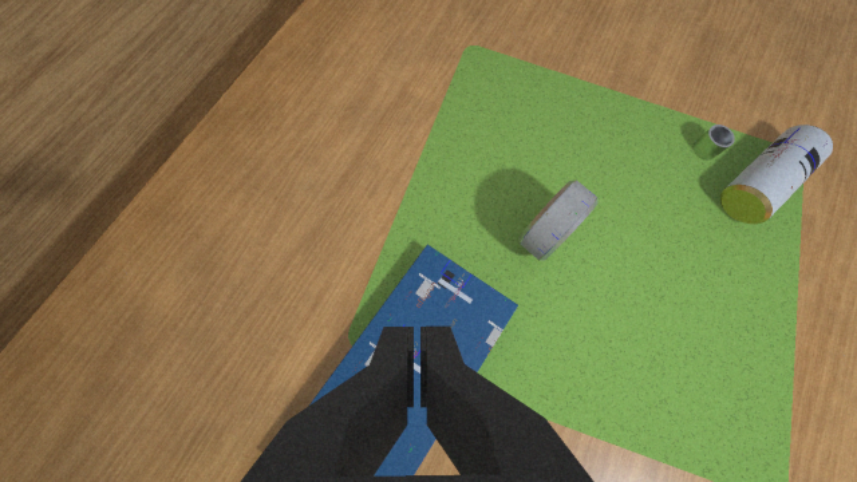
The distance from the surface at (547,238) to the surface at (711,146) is 0.264 metres.
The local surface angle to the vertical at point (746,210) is 0 deg.
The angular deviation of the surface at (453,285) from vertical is 90 deg.
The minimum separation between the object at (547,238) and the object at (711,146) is 0.183 metres.
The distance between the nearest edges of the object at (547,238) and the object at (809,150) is 0.168 metres.
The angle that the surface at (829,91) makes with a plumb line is 90 deg.
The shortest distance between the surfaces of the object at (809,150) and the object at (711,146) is 0.030 metres.
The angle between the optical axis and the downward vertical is 20 deg.
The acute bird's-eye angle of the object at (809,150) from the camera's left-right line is 40 deg.
